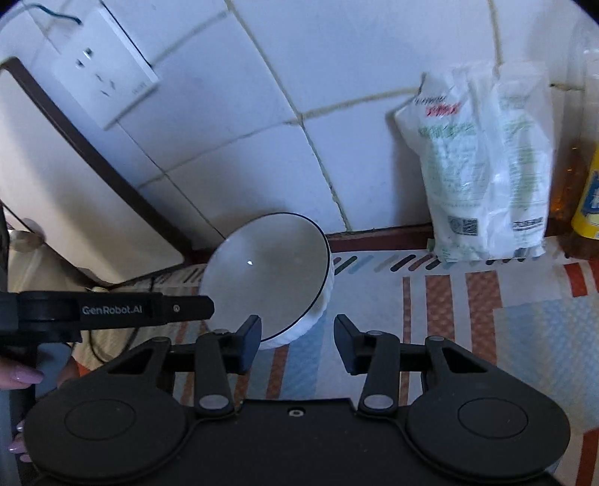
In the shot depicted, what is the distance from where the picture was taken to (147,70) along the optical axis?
15.3 cm

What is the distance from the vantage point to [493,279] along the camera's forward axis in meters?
0.185

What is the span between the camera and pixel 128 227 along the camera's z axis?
0.982ft

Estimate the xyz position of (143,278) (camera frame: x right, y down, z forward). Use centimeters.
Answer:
(-24.0, 3.0, 39.6)

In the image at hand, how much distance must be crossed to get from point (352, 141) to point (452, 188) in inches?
3.22

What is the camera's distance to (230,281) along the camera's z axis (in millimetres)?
246

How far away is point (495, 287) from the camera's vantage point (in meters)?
0.180

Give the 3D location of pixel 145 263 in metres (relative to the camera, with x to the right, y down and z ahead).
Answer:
(-0.214, 0.006, 0.361)

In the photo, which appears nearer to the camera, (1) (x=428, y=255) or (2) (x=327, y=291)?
(2) (x=327, y=291)

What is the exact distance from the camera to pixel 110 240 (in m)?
0.326

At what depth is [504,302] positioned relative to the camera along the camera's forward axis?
0.559ft

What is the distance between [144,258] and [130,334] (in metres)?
0.113

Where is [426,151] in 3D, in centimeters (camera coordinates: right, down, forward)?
(8.8, -7.2, 16.2)

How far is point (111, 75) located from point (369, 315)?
294 millimetres

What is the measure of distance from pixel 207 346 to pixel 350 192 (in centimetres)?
19.4

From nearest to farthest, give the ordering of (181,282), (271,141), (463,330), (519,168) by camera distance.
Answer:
1. (519,168)
2. (463,330)
3. (271,141)
4. (181,282)

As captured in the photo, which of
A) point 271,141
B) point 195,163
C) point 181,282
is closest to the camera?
point 271,141

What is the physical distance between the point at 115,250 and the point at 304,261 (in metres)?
0.290

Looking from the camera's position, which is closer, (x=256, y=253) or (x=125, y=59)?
(x=125, y=59)

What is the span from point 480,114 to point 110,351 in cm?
51.0

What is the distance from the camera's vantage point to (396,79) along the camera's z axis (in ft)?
0.472

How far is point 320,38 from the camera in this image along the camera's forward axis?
0.425 ft
